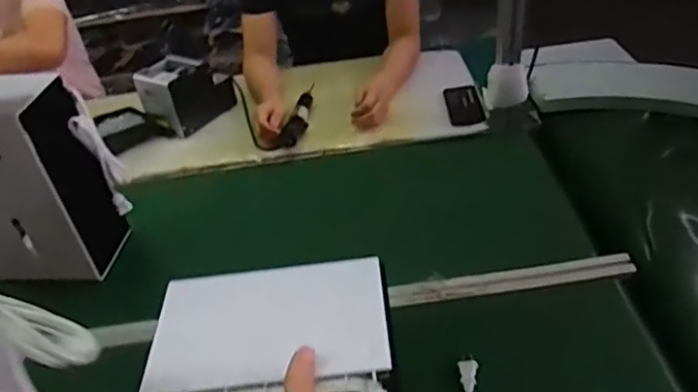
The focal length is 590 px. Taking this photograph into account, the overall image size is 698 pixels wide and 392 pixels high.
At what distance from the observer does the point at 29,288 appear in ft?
3.62

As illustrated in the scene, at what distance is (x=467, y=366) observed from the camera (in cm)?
83.1

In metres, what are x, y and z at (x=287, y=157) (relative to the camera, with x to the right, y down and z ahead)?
(-0.136, -0.084, 1.310)

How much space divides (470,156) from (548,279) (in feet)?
0.95

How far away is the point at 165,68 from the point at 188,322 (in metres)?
1.06

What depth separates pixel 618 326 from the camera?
2.909 ft

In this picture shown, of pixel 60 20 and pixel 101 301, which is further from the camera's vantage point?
pixel 60 20

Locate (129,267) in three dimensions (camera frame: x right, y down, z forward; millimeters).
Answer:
(-418, 136, 1133)

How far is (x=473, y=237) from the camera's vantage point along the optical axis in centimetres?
106.1

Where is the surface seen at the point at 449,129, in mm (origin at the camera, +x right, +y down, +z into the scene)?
(219, -145, 1296)

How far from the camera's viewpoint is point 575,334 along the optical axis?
0.92m

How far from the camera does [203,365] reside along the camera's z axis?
49.8cm

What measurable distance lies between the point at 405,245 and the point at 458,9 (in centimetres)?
189.0

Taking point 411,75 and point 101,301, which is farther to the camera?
point 411,75

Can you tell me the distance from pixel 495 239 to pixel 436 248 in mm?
106

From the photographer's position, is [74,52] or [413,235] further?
[74,52]

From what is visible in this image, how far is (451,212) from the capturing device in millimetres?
1090

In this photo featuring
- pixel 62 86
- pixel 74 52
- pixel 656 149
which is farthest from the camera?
pixel 74 52

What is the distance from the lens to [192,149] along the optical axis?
54.21 inches

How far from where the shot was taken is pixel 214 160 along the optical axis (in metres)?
1.36

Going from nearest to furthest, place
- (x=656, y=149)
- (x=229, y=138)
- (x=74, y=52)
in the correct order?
1. (x=656, y=149)
2. (x=229, y=138)
3. (x=74, y=52)

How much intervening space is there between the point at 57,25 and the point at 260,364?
4.366 feet

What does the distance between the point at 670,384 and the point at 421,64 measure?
3.090 feet
